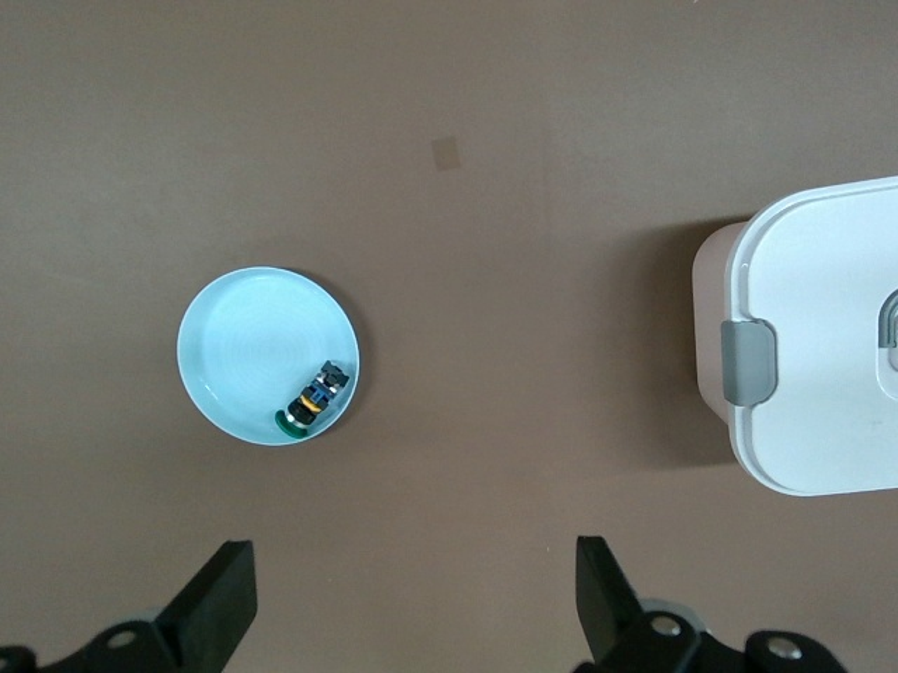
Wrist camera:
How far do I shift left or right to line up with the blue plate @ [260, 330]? 190 millimetres left, more or less.
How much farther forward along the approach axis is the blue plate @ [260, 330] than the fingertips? About 402 millimetres.
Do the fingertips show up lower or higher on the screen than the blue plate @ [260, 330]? In the photo, the fingertips appear lower than the blue plate @ [260, 330].
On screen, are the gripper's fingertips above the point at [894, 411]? No.
